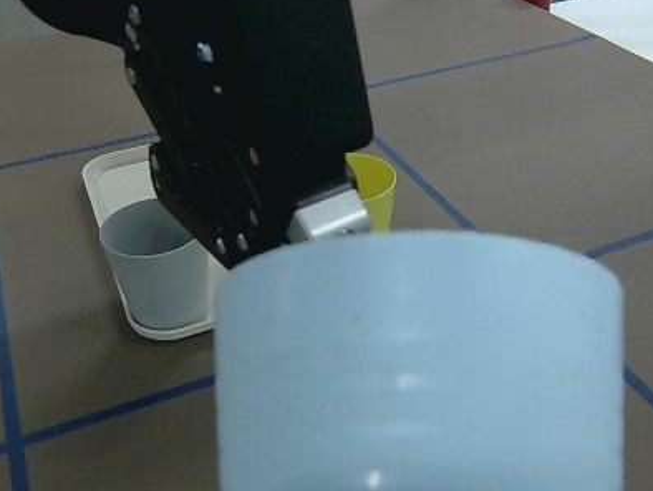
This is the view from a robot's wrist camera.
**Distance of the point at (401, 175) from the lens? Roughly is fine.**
Roughly 30 inches

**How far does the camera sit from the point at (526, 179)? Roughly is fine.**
Roughly 29 inches

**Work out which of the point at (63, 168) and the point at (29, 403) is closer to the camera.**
The point at (29, 403)

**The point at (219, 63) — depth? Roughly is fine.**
Roughly 7 inches

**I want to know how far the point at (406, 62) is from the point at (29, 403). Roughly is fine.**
Roughly 26 inches

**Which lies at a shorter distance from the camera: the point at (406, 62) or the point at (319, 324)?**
The point at (319, 324)

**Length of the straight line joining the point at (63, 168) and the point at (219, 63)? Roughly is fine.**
Roughly 27 inches

